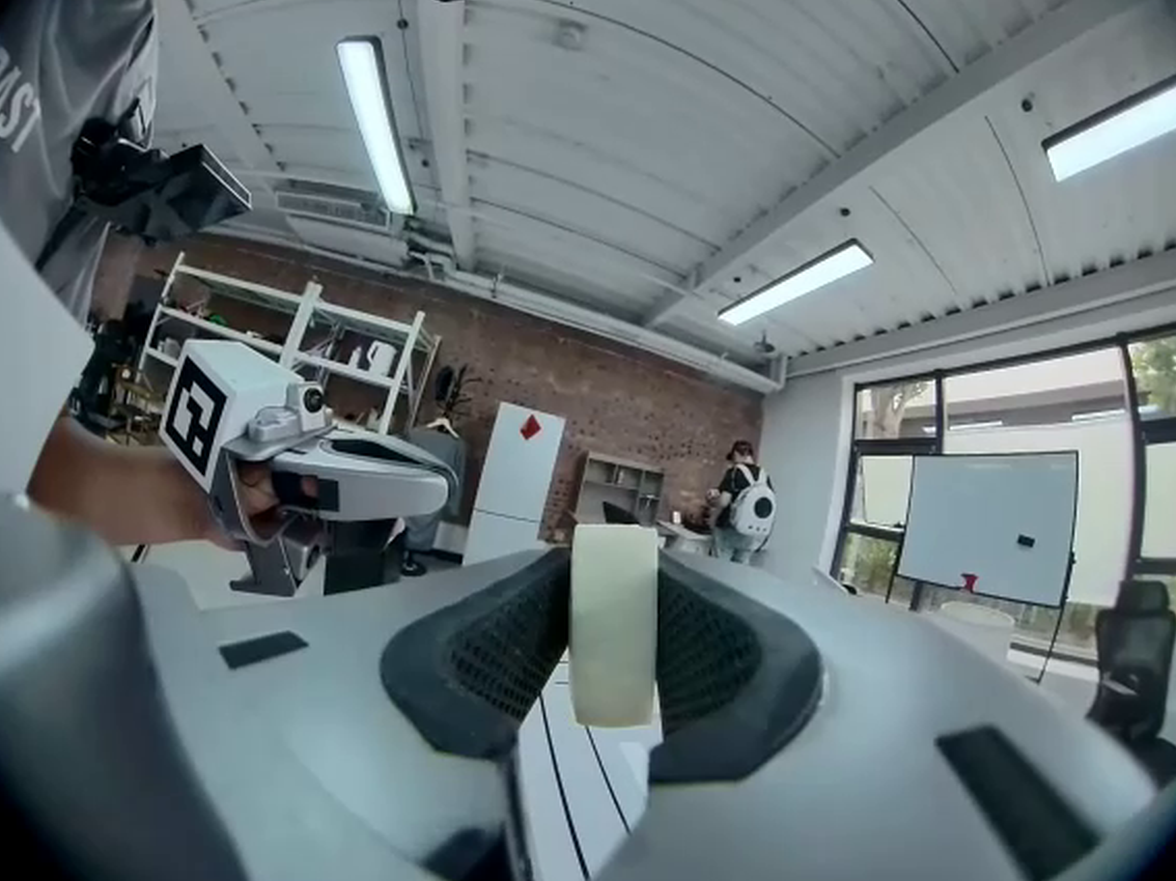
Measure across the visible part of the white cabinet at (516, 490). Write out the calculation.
True span ≈ 52.7 cm
Opposite edges: (480, 482), (547, 497)
Span in pixels = √((547 − 480)² + (497 − 482)²) = 69 px
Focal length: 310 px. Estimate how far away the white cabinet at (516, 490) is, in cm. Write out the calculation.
Depth = focal length × true span ÷ span in pixels = 310 × 52.7 ÷ 69 = 236.8 cm
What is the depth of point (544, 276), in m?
3.040
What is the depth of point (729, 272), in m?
2.038
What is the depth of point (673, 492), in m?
3.352
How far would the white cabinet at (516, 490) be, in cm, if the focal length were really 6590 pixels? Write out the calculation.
Depth = focal length × true span ÷ span in pixels = 6590 × 52.7 ÷ 69 = 5033.2 cm
